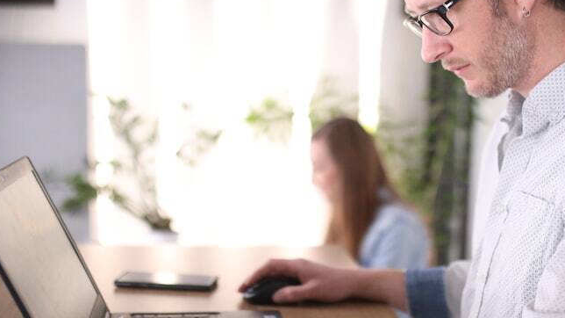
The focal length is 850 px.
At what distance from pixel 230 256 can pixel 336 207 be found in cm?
78

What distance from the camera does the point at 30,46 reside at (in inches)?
185

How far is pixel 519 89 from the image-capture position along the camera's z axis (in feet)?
4.85

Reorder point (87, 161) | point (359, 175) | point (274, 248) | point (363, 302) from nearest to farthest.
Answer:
1. point (363, 302)
2. point (274, 248)
3. point (359, 175)
4. point (87, 161)

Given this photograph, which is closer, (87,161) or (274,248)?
(274,248)

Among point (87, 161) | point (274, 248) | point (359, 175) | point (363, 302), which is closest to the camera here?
point (363, 302)

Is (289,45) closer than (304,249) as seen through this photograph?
No

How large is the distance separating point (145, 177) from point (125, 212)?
0.26m

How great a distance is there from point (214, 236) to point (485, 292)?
3.88 meters

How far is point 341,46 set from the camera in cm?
517

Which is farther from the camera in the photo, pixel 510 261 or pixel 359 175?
pixel 359 175

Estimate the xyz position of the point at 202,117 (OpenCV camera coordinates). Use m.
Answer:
(-0.48, -0.25, 5.10)

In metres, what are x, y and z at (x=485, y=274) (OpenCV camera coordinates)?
(0.35, 0.20, 1.42)

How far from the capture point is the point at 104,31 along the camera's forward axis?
5009mm

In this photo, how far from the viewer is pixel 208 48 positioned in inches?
200

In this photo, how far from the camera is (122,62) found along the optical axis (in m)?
5.03

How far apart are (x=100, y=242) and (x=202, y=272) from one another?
10.4 ft

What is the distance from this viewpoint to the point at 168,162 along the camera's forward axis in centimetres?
509

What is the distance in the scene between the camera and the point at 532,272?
125 centimetres

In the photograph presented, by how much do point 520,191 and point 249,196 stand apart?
12.7 ft

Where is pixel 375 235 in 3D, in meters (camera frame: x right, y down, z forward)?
(0.32, 0.26, 2.86)

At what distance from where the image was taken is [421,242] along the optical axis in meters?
2.84

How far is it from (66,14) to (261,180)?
1.49 metres
